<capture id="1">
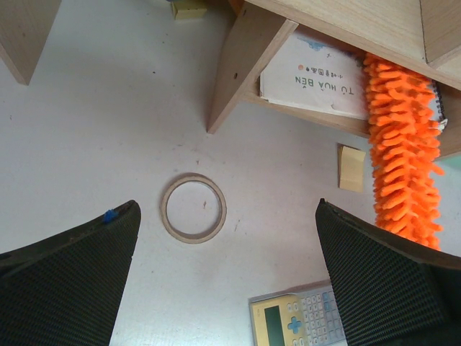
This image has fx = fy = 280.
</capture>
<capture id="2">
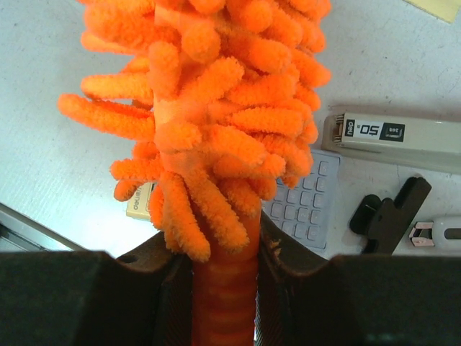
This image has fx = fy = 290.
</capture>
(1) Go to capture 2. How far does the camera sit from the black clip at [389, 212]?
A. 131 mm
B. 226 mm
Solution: B
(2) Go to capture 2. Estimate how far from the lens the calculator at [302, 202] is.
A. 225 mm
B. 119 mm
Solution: A
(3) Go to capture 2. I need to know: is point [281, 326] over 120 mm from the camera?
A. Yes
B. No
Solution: B
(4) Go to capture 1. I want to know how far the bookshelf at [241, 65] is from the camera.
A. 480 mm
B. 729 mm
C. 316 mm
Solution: C
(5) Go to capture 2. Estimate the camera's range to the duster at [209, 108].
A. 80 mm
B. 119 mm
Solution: A
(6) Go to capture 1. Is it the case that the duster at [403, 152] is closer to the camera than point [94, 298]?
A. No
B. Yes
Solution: A
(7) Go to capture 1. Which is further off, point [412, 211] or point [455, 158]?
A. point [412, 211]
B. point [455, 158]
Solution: B
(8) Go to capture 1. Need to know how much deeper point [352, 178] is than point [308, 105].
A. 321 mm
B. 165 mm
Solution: B
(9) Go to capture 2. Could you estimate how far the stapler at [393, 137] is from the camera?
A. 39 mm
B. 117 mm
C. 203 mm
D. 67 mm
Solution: C
